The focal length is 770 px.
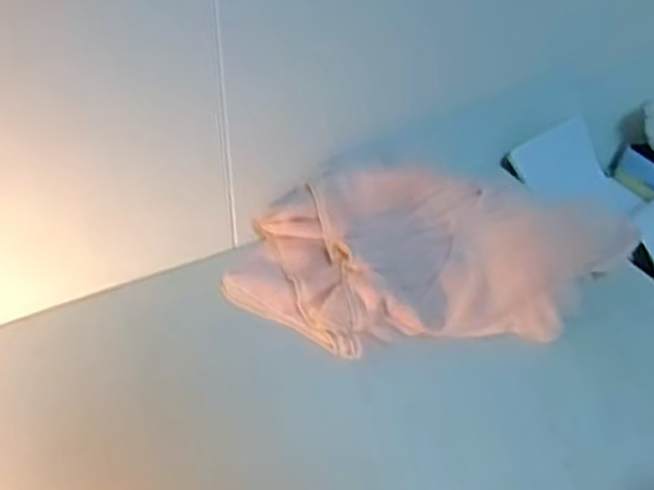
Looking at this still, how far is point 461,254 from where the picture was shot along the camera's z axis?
803 millimetres

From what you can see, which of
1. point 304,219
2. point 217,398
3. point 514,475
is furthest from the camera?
point 304,219

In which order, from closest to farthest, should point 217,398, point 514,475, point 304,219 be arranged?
point 514,475
point 217,398
point 304,219

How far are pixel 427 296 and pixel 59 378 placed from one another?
15.01 inches

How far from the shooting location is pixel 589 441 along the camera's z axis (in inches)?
27.38

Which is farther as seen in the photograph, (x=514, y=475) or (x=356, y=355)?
(x=356, y=355)

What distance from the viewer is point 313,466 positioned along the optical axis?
2.372 ft

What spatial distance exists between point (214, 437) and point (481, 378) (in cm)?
25.4

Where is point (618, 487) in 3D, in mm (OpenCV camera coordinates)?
(233, 193, 667)

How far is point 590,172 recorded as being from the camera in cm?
108.8

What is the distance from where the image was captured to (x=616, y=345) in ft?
2.630

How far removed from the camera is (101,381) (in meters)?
0.785

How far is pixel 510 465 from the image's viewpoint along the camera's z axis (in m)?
0.692

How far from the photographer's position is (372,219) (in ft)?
2.765

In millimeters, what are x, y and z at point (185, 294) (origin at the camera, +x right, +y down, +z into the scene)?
(-159, 54, 855)

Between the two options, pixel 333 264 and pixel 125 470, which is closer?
pixel 125 470

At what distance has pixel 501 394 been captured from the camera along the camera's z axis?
725mm

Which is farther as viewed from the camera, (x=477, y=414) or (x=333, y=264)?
(x=333, y=264)

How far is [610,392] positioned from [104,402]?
479 millimetres

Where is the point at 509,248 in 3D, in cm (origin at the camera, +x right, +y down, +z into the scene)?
(18.4, 0.1, 80.3)

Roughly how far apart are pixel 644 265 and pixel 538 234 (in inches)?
7.00

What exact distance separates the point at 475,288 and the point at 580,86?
16.14 inches

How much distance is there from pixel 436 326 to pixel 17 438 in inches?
16.48
